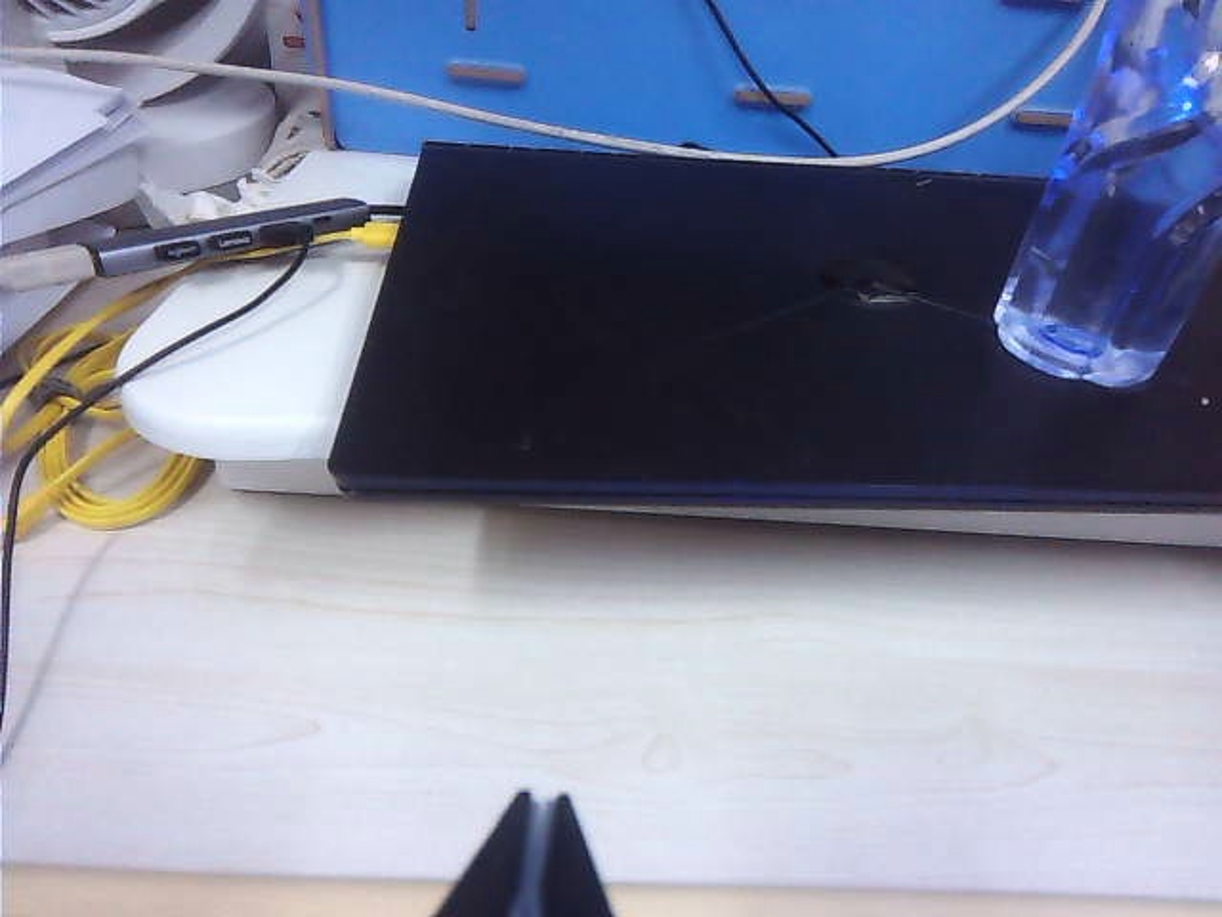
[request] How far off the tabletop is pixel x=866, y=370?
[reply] 8.1 cm.
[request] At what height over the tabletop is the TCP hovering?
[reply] 14.4 cm.
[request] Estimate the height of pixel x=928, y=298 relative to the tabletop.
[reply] 8.1 cm.
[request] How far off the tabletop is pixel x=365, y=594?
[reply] 0.0 cm.
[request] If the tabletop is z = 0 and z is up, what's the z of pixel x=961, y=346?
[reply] 8.1 cm.
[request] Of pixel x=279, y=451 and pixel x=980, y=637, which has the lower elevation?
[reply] Pixel x=980, y=637.
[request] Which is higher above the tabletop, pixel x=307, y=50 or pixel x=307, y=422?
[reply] Pixel x=307, y=50.
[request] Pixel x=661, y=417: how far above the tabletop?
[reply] 8.2 cm.
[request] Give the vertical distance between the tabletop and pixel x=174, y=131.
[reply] 3.7 cm.
